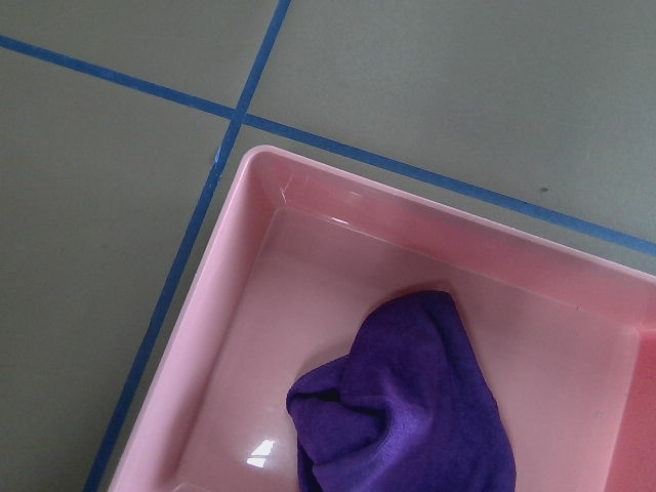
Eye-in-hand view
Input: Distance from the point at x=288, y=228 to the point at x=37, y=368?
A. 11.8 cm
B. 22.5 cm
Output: B. 22.5 cm
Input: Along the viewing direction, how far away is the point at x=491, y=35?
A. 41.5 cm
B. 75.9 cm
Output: A. 41.5 cm
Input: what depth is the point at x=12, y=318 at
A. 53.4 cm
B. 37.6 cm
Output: B. 37.6 cm
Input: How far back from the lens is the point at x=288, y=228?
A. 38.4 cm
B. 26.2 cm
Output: A. 38.4 cm
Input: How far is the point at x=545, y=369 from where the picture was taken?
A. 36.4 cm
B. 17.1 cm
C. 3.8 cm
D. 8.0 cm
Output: A. 36.4 cm
